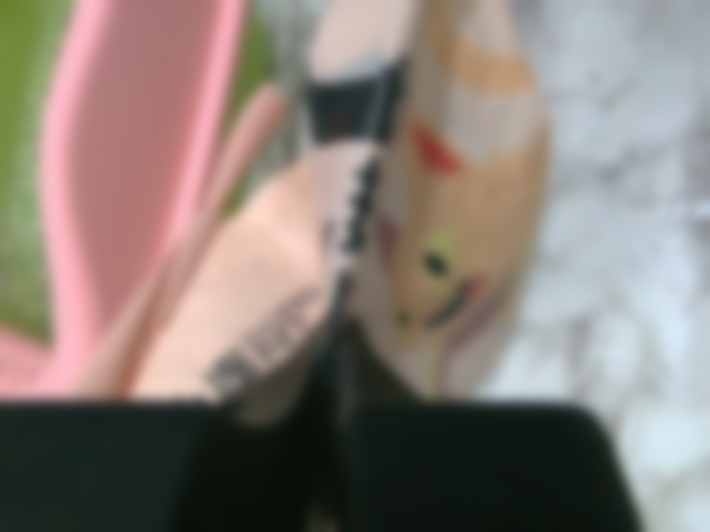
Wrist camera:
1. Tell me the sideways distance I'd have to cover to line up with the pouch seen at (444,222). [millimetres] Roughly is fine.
right: 41
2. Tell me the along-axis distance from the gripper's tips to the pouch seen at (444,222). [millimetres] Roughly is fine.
41
